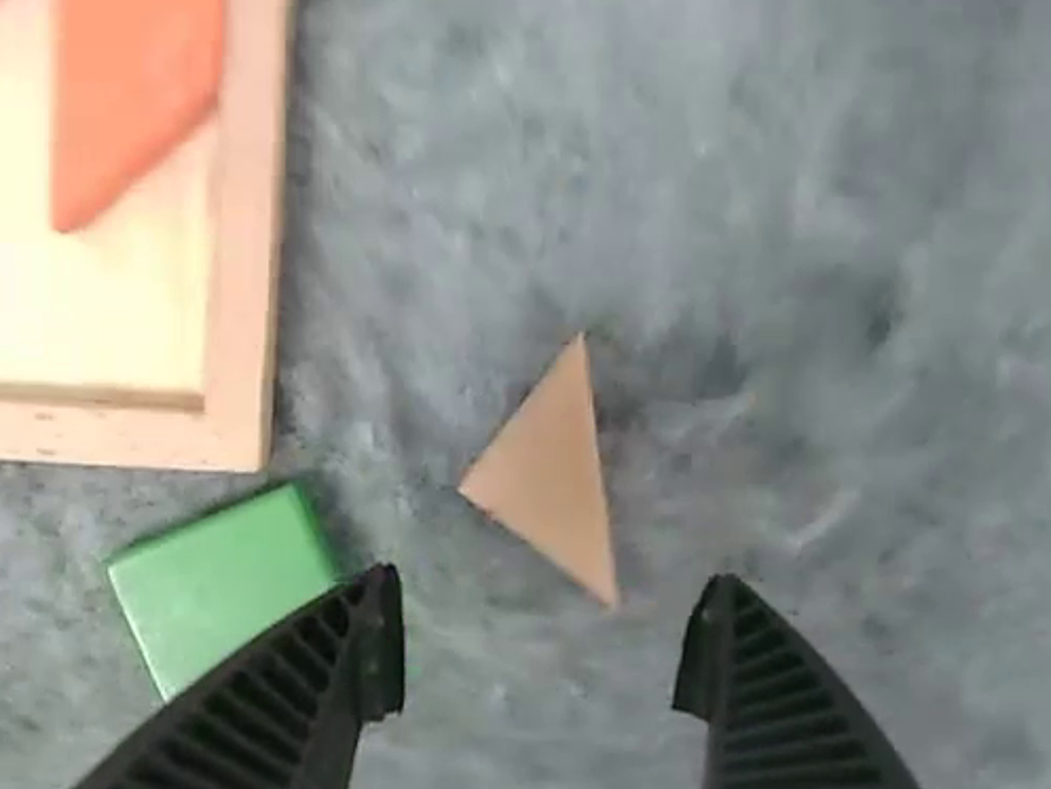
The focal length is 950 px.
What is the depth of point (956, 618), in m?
0.181
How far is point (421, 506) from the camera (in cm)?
17.1
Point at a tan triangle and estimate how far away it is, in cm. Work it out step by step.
Position in the image: (536, 479)
Endpoints: (459, 488), (600, 470)
Size in the image = √((600 − 459)² + (488 − 470)²) = 142 px
True size ≈ 2.4 cm
Distance = focal length × true size ÷ size in the image = 950 × 2.4 ÷ 142 = 16.1 cm
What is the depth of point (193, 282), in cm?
16.1
